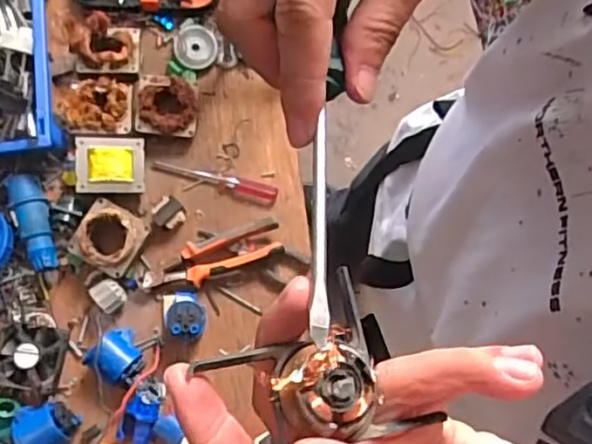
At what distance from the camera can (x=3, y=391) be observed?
2.564 feet

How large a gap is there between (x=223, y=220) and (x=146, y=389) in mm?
242

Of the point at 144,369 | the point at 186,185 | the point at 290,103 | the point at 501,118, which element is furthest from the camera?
the point at 186,185

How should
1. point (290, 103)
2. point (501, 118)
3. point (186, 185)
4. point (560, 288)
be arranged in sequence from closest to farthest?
point (290, 103) → point (560, 288) → point (501, 118) → point (186, 185)

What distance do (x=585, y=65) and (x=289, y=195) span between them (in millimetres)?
575

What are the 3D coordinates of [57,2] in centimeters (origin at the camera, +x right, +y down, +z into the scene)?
(-35.9, -33.1, 92.9)

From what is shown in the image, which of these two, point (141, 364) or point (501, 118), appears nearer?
point (501, 118)

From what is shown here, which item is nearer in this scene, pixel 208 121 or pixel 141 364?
pixel 141 364

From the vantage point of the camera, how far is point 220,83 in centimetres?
90.8

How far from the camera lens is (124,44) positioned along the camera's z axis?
2.852 ft

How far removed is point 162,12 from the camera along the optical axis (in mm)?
924

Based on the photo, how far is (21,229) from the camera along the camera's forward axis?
805 millimetres

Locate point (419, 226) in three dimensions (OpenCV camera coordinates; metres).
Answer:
(0.102, 0.004, 0.507)

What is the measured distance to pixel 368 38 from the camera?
0.740 feet

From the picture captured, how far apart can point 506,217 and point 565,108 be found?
9.0 cm

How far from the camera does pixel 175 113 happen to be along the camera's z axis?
85.1 centimetres

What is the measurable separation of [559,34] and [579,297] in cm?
15.0

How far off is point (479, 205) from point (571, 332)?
125mm

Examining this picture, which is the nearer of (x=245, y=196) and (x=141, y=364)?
(x=141, y=364)

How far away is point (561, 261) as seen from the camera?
338 mm

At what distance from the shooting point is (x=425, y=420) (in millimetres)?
209

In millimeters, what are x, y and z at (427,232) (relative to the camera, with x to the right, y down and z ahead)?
(105, 8, 488)

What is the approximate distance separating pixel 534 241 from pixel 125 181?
0.578 m
